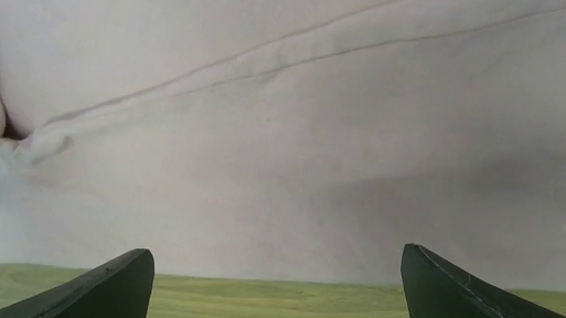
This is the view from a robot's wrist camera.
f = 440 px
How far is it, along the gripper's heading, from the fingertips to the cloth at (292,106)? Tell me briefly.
8 centimeters ahead.
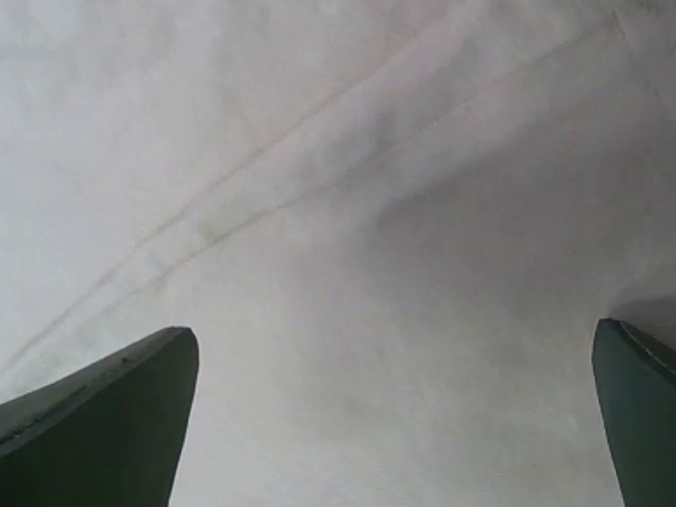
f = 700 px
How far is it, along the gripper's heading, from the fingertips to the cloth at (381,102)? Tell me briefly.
5 centimeters ahead.
